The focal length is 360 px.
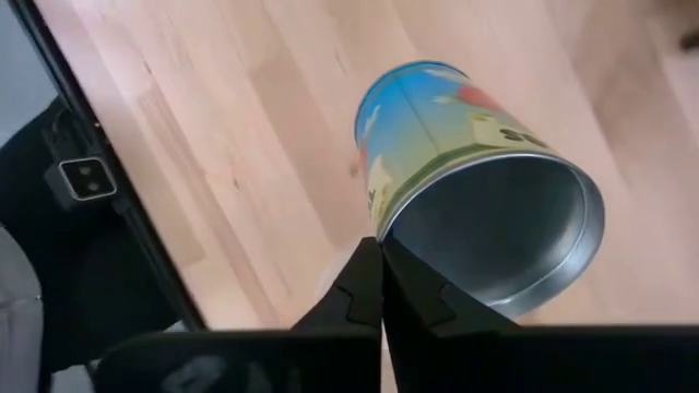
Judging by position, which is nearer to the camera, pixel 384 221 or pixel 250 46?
pixel 384 221

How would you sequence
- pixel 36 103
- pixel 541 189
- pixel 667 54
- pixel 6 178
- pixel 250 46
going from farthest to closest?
pixel 6 178, pixel 36 103, pixel 250 46, pixel 667 54, pixel 541 189

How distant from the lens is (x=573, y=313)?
0.930ft

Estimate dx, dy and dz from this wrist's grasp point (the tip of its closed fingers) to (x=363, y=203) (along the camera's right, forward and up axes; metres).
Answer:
(0.002, 0.206, 0.012)

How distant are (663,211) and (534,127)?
0.356ft

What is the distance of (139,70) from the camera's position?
35.6 centimetres

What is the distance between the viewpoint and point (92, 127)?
1.258 ft

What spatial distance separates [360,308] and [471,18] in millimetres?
269

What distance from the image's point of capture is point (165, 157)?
1.207 feet

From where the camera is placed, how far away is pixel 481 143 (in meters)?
0.100

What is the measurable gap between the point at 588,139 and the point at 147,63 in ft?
1.313

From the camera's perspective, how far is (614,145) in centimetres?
25.3

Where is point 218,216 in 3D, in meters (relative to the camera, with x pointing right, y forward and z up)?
(-0.134, 0.363, -0.021)

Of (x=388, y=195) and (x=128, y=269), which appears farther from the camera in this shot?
(x=128, y=269)

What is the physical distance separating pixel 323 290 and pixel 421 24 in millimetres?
251

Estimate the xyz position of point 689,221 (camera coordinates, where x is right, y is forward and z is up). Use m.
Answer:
(0.244, 0.249, -0.018)

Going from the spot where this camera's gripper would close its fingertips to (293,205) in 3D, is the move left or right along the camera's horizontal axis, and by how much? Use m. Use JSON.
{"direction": "left", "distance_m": 0.063}

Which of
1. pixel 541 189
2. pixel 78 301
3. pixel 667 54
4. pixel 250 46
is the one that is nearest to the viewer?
pixel 541 189

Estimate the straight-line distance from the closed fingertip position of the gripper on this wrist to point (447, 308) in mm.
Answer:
47

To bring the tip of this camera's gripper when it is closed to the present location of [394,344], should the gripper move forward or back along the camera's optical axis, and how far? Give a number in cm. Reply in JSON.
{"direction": "back", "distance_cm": 2.3}

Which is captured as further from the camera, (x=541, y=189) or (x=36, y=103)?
(x=36, y=103)

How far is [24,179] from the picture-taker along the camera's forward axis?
0.483m

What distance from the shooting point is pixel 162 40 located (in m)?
0.341

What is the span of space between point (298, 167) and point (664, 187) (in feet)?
0.931

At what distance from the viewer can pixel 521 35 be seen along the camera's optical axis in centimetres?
25.6

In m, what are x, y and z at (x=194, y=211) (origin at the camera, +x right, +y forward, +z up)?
(-0.162, 0.370, -0.016)

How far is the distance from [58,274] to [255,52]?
519mm
